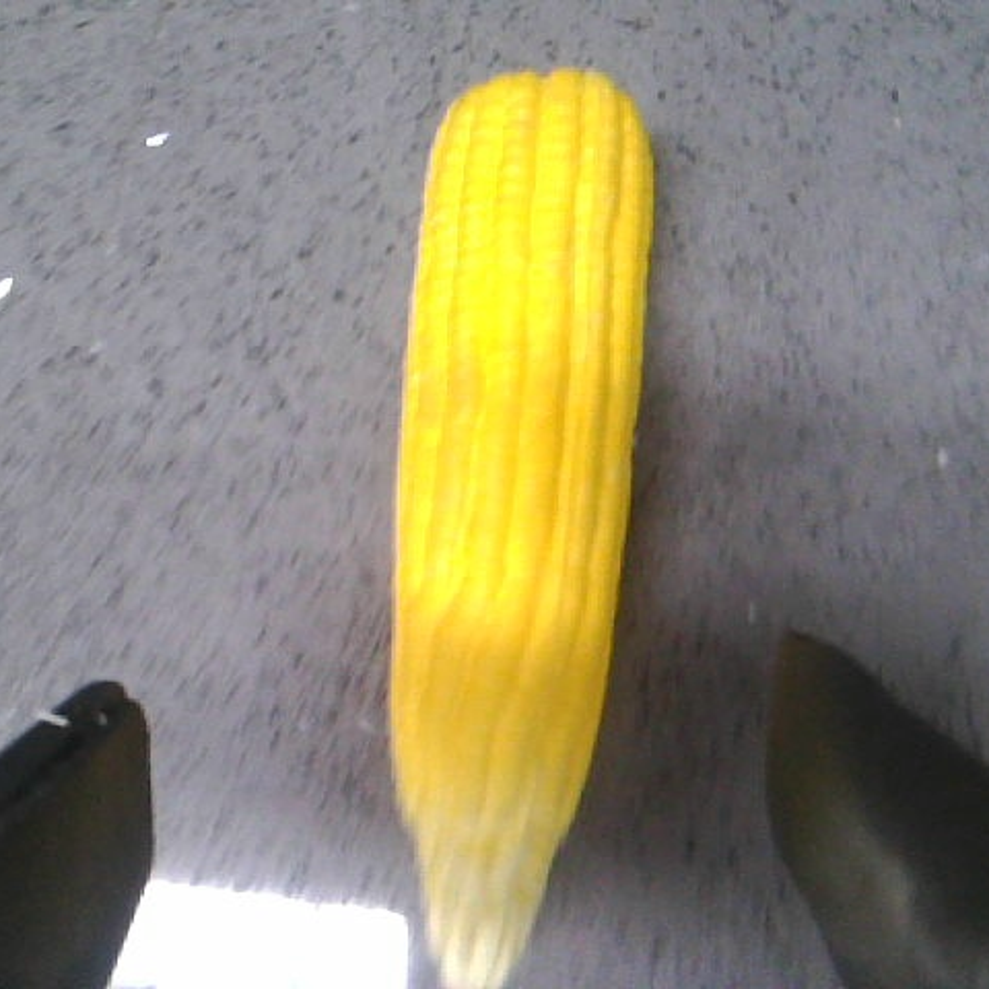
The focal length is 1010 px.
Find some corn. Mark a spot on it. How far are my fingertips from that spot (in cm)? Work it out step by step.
Where the fingertips would meet: pixel (472, 749), depth ≈ 11.7 cm
Corn: pixel (528, 297), depth ≈ 20.7 cm
Forward = object depth − fingertip depth = 20.7 − 11.7 = 9.0 cm
Right of the fingertips ≈ 1.4 cm
Down from the fingertips ≈ -6.7 cm
Total distance = √(forward² + right² + down²) = √(9.0² + 1.4² + (-6.7)²) = 11.3 cm
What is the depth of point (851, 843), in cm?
9.8
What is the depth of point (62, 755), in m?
0.095
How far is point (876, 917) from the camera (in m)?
0.094
